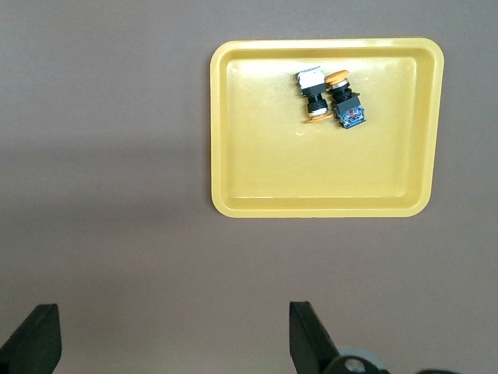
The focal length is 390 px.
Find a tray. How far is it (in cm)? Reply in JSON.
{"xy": [319, 165], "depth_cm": 61.4}
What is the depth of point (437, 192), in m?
0.61
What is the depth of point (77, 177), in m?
0.64
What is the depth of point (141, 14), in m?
0.58
